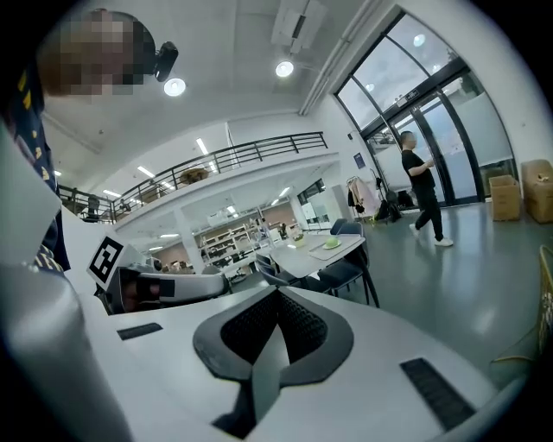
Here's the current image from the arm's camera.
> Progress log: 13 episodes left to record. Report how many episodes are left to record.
13 episodes
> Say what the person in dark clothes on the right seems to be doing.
walking across the room
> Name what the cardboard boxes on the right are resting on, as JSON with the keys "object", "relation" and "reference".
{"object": "cardboard boxes", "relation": "on", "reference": "floor"}
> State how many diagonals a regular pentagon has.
A regular pentagon has five diagonals.
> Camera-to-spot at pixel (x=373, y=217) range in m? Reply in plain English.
The depth is 3.19 m.
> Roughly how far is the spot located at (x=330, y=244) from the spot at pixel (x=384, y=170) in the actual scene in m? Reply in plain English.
Close to 3.76 m.
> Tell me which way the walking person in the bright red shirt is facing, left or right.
the shirt is black; facing right
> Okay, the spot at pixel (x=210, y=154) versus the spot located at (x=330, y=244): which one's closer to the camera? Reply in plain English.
The spot located at (x=330, y=244), I think.
